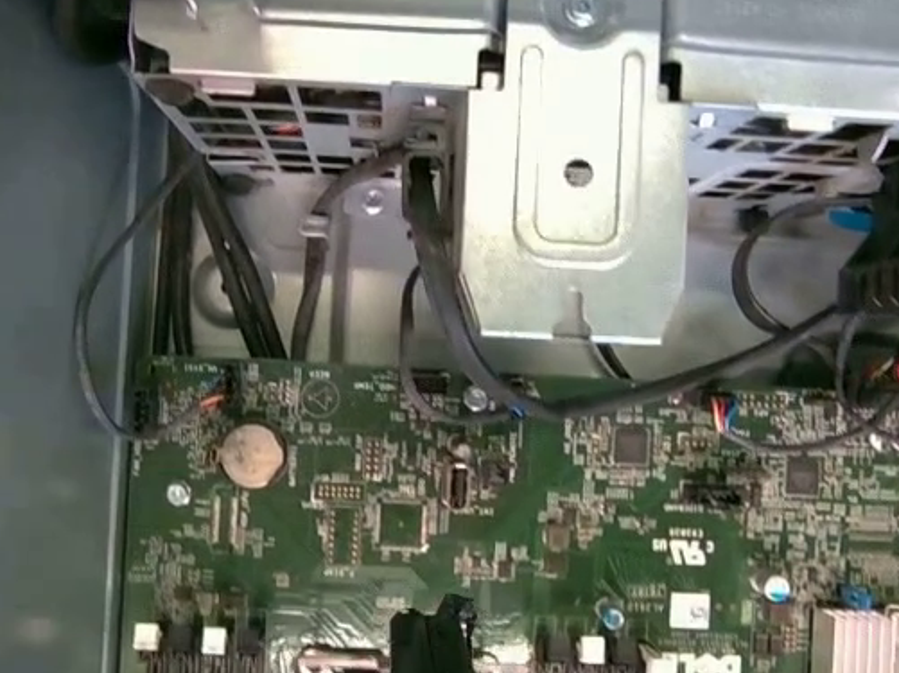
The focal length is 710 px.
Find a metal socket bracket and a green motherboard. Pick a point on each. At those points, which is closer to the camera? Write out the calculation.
Metal socket bracket: pixel (569, 182), depth ≈ 15.3 cm
Green motherboard: pixel (632, 555), depth ≈ 23.4 cm
Comparison: 15.3 < 23.4
Answer: metal socket bracket
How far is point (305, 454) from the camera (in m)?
0.23
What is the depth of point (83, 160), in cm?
19.0
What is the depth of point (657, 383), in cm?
22.7
